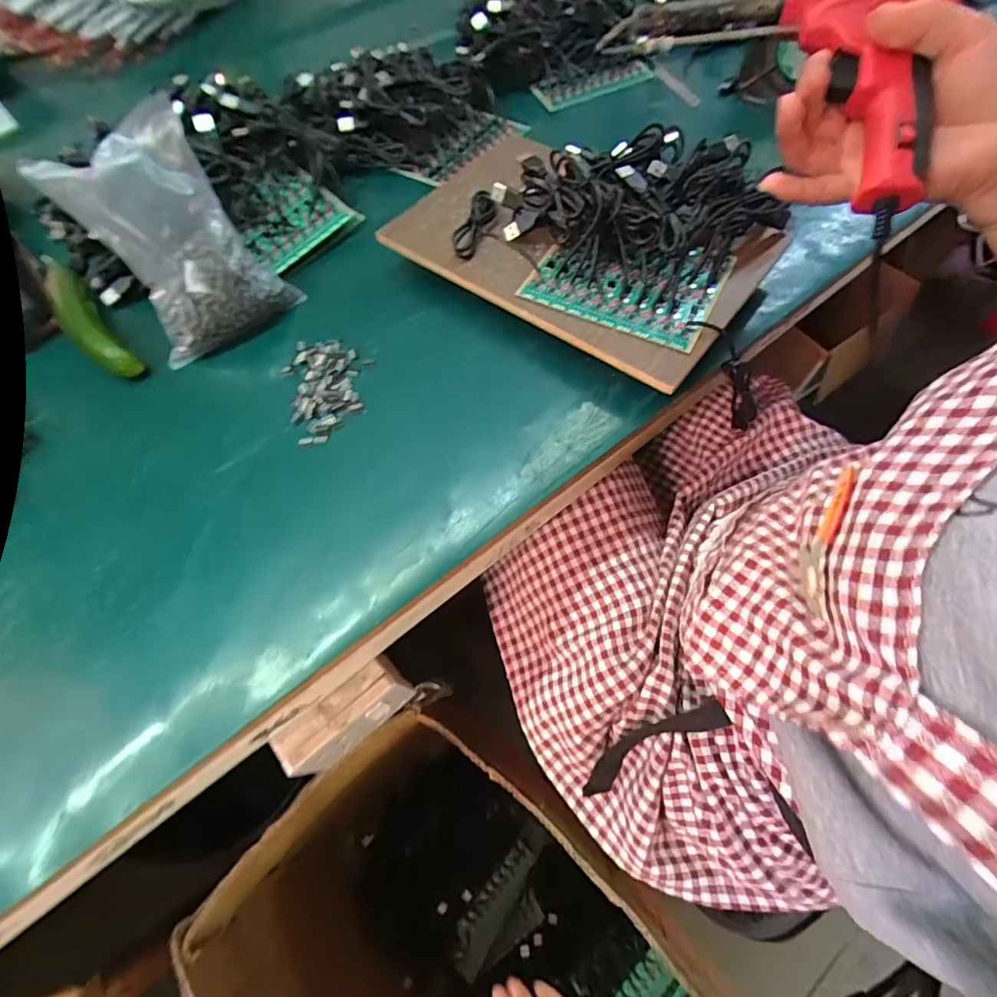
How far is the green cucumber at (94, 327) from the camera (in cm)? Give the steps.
Opposite edges: (46, 259), (136, 379)
Real span ≈ 13.2 cm
Apparent span = √((136 − 46)² + (379 − 259)²) = 150 px
Focal length ≈ 490 px
Distance from the camera = focal length × real span / apparent span = 490 × 13.2 / 150 = 43.1 cm
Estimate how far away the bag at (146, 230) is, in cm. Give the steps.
Opposite edges: (101, 141), (236, 339)
Real span ≈ 19.9 cm
Apparent span = √((236 − 101)² + (339 − 141)²) = 240 px
Distance from the camera = focal length × real span / apparent span = 490 × 19.9 / 240 = 40.6 cm
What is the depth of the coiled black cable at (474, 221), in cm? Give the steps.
Opposite edges: (491, 193), (457, 257)
Real span ≈ 6.3 cm
Apparent span = √((491 − 457)² + (257 − 193)²) = 72 px
Distance from the camera = focal length × real span / apparent span = 490 × 6.3 / 72 = 42.9 cm
